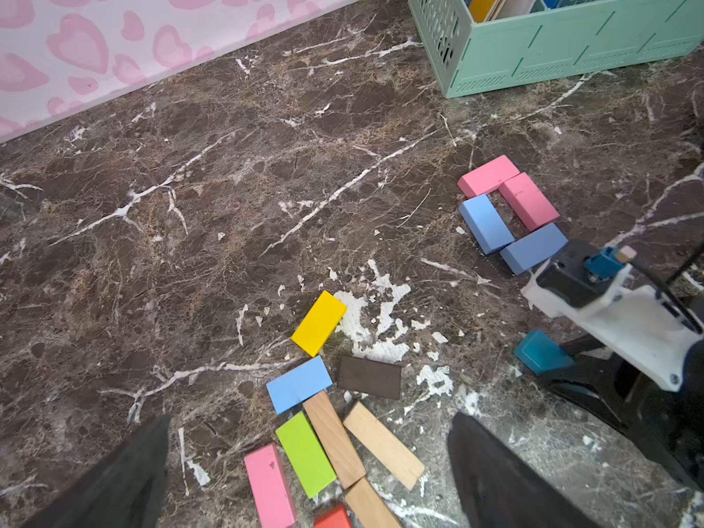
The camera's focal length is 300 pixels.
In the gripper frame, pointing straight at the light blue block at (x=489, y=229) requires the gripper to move down.
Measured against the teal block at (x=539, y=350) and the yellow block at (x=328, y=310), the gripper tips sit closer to the yellow block.
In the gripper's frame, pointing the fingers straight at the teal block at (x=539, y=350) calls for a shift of 22.0 cm to the right and 10.9 cm down.
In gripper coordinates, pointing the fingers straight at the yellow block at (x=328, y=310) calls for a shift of 2.0 cm to the right and 9.4 cm down.
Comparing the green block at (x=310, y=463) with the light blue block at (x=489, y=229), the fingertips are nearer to the green block.
